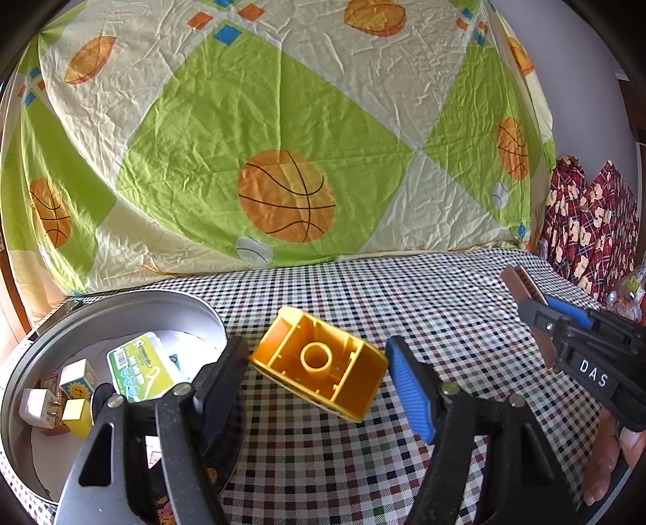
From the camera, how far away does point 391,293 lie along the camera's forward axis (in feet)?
1.16

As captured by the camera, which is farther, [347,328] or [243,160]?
[243,160]

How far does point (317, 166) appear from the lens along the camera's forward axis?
0.37 m

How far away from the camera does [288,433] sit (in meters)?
0.16

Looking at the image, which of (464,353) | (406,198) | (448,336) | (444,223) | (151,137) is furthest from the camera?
(444,223)

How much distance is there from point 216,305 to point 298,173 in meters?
0.24

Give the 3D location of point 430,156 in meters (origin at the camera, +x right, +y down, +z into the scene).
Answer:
(0.215, -0.224, 0.389)

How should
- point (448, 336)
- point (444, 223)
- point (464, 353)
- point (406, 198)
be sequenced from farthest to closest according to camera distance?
point (444, 223), point (406, 198), point (448, 336), point (464, 353)

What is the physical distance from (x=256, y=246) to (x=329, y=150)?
20.5cm

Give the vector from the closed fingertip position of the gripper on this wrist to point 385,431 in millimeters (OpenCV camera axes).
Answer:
(54, 85, 27)

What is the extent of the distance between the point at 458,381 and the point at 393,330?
101 millimetres

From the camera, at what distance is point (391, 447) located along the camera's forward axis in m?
0.14

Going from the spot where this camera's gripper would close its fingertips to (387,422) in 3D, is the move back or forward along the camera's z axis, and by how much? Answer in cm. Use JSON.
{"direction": "forward", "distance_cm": 3.5}

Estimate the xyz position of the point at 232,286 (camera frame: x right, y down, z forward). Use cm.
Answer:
(-13.8, 1.8, 39.2)

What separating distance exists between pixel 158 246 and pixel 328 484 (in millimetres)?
444

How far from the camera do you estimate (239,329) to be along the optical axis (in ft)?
0.95

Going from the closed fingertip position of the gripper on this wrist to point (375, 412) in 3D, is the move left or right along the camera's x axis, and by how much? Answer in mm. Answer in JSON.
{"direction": "right", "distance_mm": 49}

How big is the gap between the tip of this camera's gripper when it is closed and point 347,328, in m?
0.16

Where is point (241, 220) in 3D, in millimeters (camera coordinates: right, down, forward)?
(-121, -91, 384)

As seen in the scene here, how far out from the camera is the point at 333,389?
92 mm

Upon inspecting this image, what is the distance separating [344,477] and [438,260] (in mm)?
427

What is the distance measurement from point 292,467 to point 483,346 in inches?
9.26

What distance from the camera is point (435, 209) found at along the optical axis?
1.432 ft

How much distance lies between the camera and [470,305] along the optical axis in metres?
0.30

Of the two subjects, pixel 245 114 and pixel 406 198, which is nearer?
pixel 245 114

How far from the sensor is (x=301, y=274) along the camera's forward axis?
0.42 m

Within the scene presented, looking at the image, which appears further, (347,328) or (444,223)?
(444,223)
